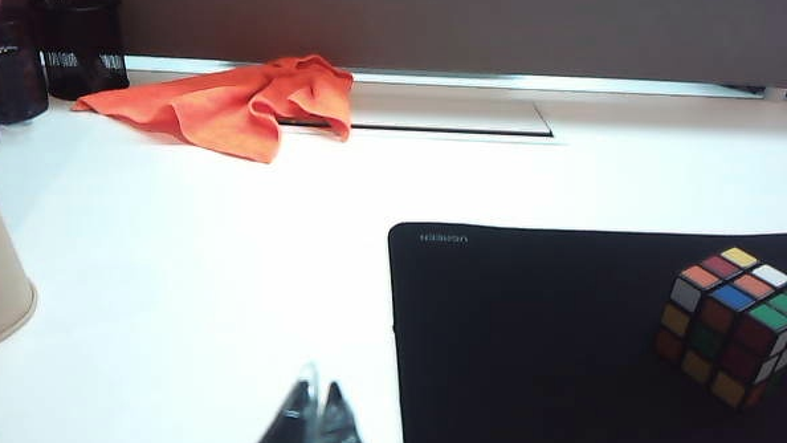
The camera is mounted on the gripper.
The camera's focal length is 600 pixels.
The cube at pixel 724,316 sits 29.8cm from the gripper's fingertips.
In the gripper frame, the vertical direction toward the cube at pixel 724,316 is down.
